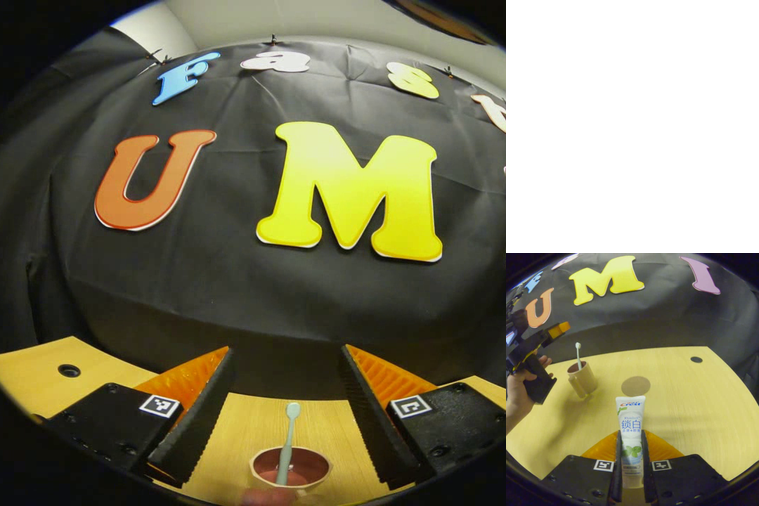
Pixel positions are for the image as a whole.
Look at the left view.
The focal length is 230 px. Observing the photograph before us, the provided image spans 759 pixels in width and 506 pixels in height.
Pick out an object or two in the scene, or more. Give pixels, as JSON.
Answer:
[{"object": "cup", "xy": [296, 469]}]

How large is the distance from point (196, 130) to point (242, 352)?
0.513 metres

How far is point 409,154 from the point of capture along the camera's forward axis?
0.320 meters

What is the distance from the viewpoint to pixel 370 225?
0.314 m

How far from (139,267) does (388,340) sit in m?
0.431

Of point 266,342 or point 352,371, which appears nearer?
point 352,371

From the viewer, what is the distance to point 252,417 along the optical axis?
258 mm

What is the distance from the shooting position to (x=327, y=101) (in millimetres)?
377

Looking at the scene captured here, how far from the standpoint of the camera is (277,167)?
1.194ft

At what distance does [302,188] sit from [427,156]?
29.3 centimetres

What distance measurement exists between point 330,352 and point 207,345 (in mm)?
187

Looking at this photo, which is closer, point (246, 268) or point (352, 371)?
point (352, 371)

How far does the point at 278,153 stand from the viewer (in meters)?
0.369

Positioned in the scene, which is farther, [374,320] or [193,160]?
[193,160]

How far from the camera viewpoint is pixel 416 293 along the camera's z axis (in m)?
0.278

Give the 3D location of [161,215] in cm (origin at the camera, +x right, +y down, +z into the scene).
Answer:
(-16.9, -7.8, 37.7)

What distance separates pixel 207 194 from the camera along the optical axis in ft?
1.235

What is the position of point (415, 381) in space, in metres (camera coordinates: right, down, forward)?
(0.077, 0.074, 0.070)
